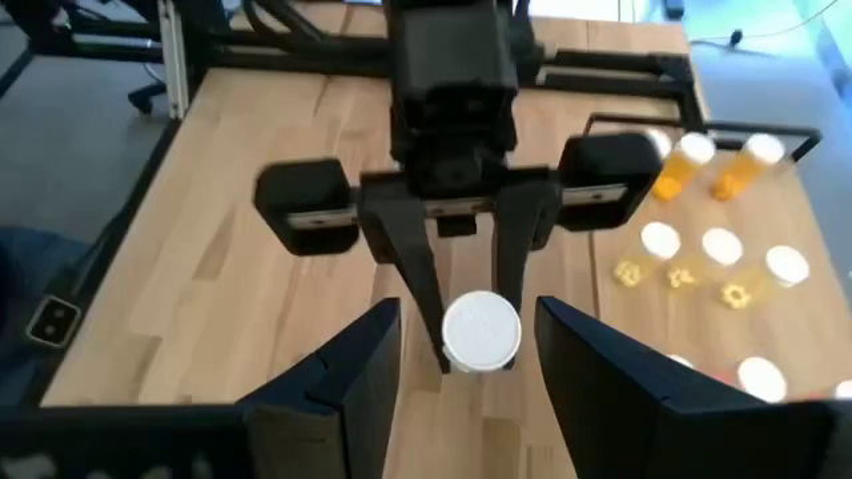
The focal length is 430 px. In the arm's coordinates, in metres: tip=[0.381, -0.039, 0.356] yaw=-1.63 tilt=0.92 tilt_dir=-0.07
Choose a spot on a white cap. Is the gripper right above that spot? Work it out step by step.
White cap: pixel (481, 330)
Going straight down, the gripper lands at: (465, 357)
Gap right in the picture ~ 0.005 m
Gap up in the picture ~ 0.009 m
Picture right, in the arm's axes = (cos(yaw), sin(yaw)) = (cos(-1.63), sin(-1.63)) = (-0.059, -0.998)
Picture up, in the arm's axes = (-sin(yaw), cos(yaw)) = (0.998, -0.059)
Move = gap right * picture right + gap up * picture up = 0.005 * (-0.059, -0.998) + 0.009 * (0.998, -0.059) = (0.009, -0.006) m
Target = tip + move = (0.381, -0.039) + (0.009, -0.006) = (0.390, -0.045) m
Length of the move = sqrt(0.009**2 + (-0.006)**2) = 0.011 m
Lined up (within 0.02 m)? 0.011 < 0.02, so yes
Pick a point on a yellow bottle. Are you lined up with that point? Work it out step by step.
Yellow bottle: pixel (762, 153)
Going straight down, the gripper lands at: (465, 357)
Gap right in the picture ~ 0.246 m
Gap up in the picture ~ 0.193 m
Picture right, in the arm's axes = (cos(yaw), sin(yaw)) = (cos(-1.63), sin(-1.63)) = (-0.059, -0.998)
Picture up, in the arm's axes = (-sin(yaw), cos(yaw)) = (0.998, -0.059)
Move = gap right * picture right + gap up * picture up = 0.246 * (-0.059, -0.998) + 0.193 * (0.998, -0.059) = (0.178, -0.257) m
Target = tip + move = (0.381, -0.039) + (0.178, -0.257) = (0.559, -0.296) m
Length of the move = sqrt(0.178**2 + (-0.257)**2) = 0.313 m
Lined up (within 0.02 m)? 0.313 >= 0.02, so no
